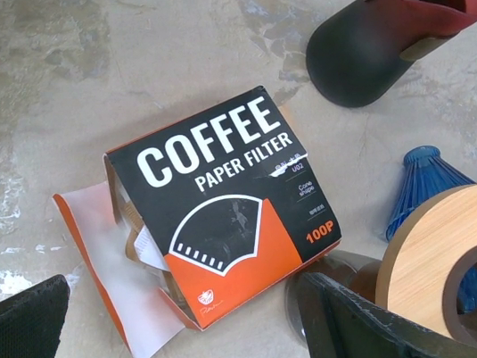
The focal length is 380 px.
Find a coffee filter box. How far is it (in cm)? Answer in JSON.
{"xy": [205, 220], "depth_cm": 26.0}
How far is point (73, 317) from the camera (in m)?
0.28
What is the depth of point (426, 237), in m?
0.19
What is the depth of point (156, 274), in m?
0.28
